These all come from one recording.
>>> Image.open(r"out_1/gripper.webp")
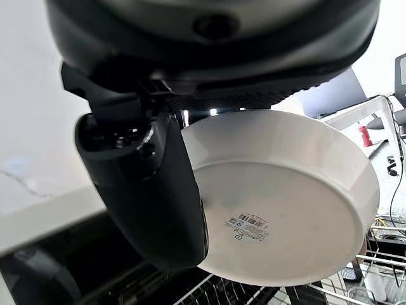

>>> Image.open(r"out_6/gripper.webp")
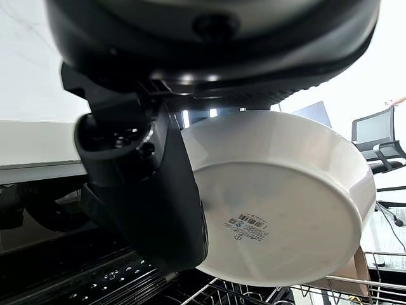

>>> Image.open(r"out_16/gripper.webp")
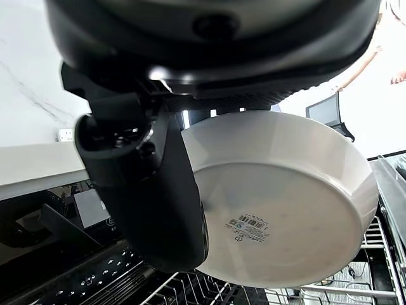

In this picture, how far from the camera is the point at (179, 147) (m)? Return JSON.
{"estimate_m": 0.065}
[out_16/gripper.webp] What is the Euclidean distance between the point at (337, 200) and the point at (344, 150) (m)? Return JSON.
{"estimate_m": 0.026}
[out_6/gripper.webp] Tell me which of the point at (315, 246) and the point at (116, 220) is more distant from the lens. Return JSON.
{"estimate": "point at (315, 246)"}
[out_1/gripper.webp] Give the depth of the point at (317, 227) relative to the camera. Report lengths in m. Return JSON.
{"estimate_m": 0.118}
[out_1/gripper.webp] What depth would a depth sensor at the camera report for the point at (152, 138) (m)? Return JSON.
{"estimate_m": 0.056}
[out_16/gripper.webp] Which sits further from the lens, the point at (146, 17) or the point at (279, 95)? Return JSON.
{"estimate": "point at (279, 95)"}
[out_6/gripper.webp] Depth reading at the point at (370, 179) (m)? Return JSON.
{"estimate_m": 0.111}
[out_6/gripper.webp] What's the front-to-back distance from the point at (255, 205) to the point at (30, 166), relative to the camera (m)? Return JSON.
{"estimate_m": 0.056}
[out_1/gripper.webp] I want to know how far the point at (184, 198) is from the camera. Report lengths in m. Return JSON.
{"estimate_m": 0.073}
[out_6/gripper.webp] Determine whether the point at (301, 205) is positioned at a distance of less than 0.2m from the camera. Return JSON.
{"estimate": true}
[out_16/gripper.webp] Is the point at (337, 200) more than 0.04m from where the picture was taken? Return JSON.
{"estimate": true}
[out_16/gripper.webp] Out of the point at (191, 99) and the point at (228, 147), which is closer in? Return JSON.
{"estimate": "point at (191, 99)"}
